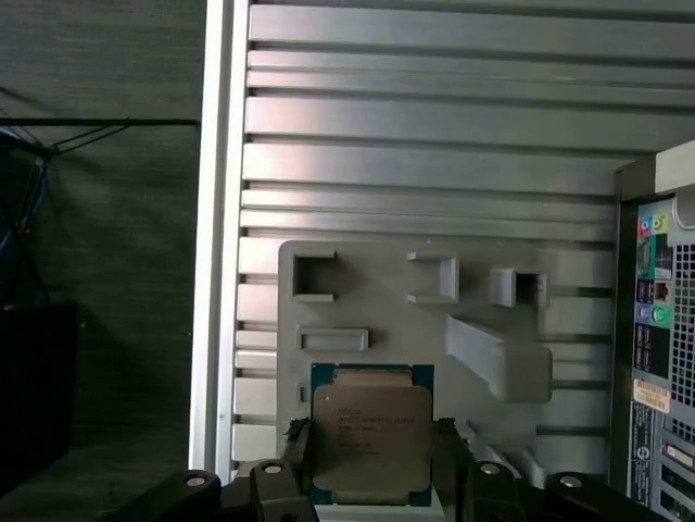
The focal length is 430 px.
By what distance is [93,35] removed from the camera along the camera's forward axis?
1.207 metres

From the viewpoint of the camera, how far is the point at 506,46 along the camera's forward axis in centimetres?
36.5

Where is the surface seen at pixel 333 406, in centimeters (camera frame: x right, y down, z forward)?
(-0.4, 5.0, 15.4)

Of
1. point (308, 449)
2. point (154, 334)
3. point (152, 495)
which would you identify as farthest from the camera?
point (154, 334)

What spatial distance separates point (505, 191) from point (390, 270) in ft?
0.392

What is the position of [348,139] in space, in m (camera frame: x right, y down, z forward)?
(0.002, -0.107, 0.367)

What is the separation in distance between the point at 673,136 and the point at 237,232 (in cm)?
38.1

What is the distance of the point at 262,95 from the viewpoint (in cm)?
37.1

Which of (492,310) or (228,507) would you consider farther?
(492,310)

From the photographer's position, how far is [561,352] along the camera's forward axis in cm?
36.6

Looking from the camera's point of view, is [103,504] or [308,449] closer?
[308,449]

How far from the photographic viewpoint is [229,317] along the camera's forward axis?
14.39 inches

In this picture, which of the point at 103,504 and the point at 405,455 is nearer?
the point at 405,455

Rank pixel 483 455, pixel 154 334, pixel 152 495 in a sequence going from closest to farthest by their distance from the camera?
1. pixel 152 495
2. pixel 483 455
3. pixel 154 334

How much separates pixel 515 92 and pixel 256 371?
32.4 cm

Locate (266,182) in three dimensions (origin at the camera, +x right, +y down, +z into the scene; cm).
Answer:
(-6.7, -7.1, 36.8)

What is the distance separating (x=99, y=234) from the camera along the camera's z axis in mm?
1194

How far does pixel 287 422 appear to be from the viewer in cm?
35.4

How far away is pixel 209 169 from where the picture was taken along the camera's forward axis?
0.365 meters

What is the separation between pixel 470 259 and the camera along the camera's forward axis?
36.0cm

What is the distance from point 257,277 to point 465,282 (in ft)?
0.574

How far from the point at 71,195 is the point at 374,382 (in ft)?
4.331

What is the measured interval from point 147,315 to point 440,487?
3.971 feet
